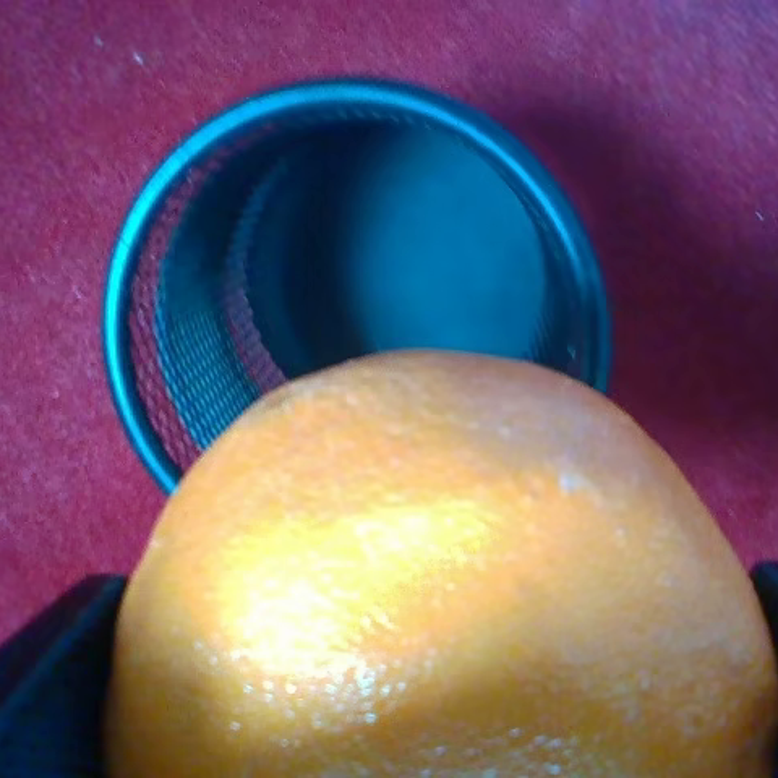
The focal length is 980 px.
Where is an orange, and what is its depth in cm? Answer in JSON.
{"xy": [436, 566], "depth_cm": 8.1}
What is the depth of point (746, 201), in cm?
25.4
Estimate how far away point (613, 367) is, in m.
0.267
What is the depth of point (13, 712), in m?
0.089
